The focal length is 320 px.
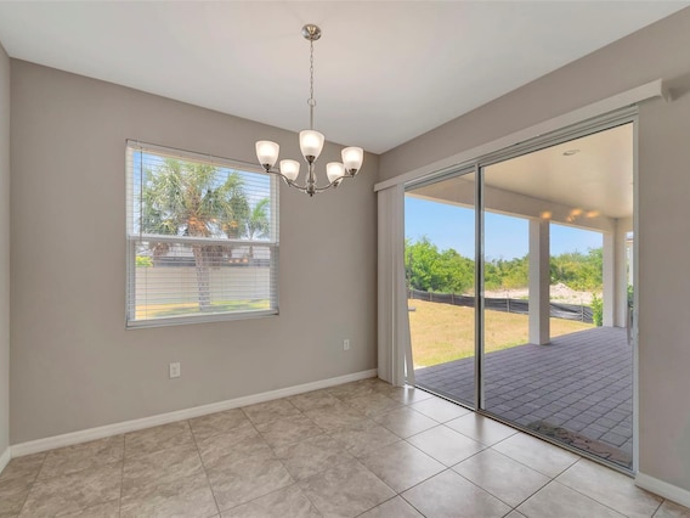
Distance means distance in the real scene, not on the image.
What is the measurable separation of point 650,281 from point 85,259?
12.8 feet

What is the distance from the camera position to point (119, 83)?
262 cm

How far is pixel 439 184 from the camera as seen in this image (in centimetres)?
343

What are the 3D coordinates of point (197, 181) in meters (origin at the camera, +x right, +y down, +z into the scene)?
(-1.33, -0.70, 2.96)

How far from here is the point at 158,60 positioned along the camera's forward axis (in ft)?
7.61

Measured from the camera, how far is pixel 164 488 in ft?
6.48

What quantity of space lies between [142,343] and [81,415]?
24.3 inches

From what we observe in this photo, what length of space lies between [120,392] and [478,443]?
2.83 meters

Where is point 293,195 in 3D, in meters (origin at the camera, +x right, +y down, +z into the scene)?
(-0.54, -0.67, 3.41)

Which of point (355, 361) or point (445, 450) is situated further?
point (355, 361)

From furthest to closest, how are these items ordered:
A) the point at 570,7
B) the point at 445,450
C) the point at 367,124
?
the point at 367,124
the point at 445,450
the point at 570,7

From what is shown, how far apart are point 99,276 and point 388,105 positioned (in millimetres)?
2765

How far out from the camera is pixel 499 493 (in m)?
1.84

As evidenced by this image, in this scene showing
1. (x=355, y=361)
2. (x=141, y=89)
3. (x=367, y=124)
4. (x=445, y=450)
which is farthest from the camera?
(x=355, y=361)

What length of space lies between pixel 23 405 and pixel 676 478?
4192 millimetres

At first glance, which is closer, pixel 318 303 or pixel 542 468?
pixel 542 468

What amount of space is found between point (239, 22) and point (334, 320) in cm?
279

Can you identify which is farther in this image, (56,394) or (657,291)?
(56,394)

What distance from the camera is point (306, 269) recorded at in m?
3.50

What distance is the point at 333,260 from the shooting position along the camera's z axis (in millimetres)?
3678

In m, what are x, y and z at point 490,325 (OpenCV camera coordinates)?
(1.35, 0.61, 2.92)

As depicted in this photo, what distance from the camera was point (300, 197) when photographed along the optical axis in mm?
3449

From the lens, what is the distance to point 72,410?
2484 mm
